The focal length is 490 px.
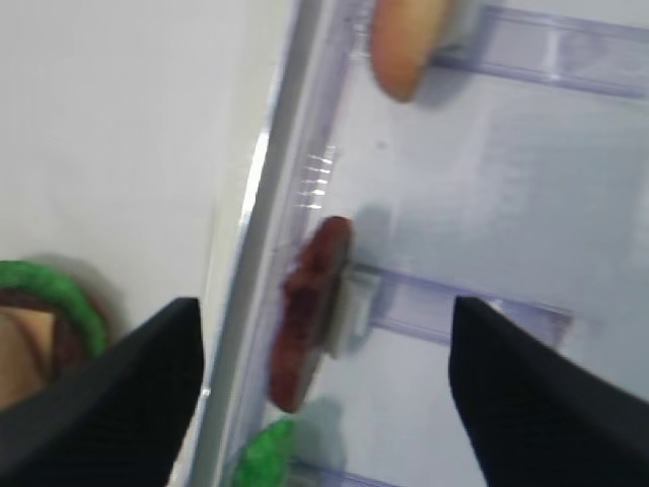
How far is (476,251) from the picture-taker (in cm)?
27.3

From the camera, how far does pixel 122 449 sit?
7.9 centimetres

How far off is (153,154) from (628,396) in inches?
11.02

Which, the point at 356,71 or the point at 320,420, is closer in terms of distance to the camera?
the point at 356,71

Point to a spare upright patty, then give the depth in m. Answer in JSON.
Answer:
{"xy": [309, 316], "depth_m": 0.198}

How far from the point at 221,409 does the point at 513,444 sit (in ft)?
0.851

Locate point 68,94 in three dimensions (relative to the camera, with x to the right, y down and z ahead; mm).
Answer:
(-159, -82, 306)

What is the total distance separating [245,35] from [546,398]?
0.260 m

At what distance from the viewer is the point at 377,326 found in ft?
0.945

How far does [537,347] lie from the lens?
93mm

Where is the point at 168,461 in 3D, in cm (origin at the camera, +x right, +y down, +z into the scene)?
(-3.2, 4.7, 10.1)

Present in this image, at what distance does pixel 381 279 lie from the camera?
0.284m

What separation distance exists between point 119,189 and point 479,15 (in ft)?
0.752

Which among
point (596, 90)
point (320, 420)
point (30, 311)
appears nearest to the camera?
point (596, 90)

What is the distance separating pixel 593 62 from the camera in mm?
250

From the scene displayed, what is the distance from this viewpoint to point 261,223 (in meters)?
0.291

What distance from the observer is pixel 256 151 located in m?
0.288
